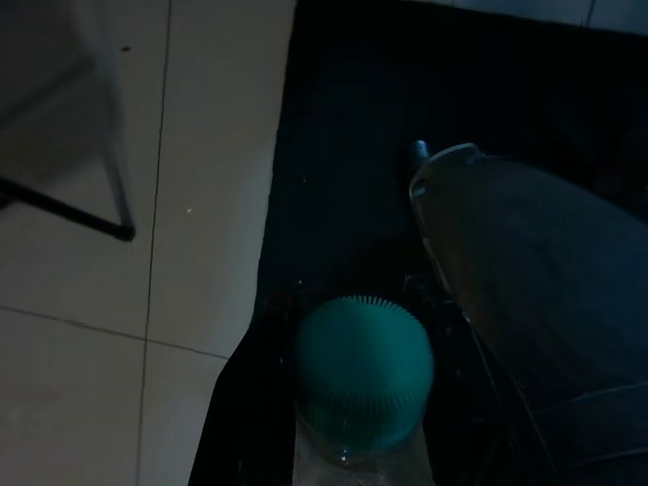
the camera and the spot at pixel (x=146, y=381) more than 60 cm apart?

yes

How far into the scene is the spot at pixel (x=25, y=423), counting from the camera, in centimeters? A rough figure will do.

The spot at pixel (x=25, y=423) sits about 83 cm away.

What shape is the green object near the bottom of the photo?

round, with ridged sides

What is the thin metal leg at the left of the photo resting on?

the floor tiles

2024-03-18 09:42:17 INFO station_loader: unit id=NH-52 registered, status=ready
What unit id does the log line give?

NH-52

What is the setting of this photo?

It is a dimly lit room with pale floor tiles and a large dark surface over part of them.

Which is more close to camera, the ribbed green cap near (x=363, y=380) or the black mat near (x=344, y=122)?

Closer: the ribbed green cap

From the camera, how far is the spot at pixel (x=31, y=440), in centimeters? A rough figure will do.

Somewhere near 84 cm.

